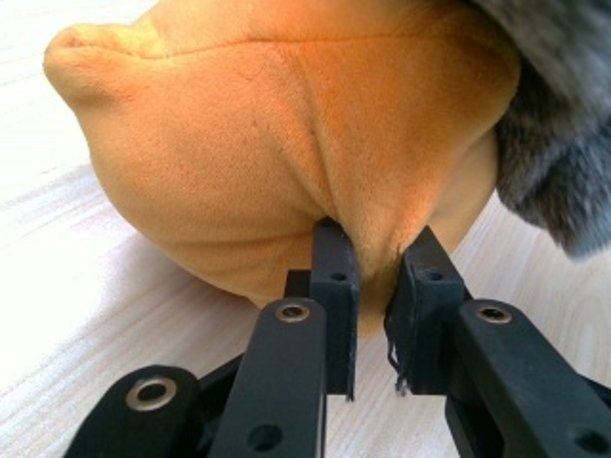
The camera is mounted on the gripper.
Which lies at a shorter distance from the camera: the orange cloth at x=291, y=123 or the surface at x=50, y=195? The orange cloth at x=291, y=123 sits closer.
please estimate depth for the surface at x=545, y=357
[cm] 5.8 cm, roughly.
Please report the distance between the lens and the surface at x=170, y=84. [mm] About 94 mm.
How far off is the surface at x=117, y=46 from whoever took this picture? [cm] Around 8.7 cm.
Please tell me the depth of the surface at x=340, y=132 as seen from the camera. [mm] It's about 83 mm away.
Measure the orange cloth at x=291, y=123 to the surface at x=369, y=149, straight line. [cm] My estimate is 2.1 cm.
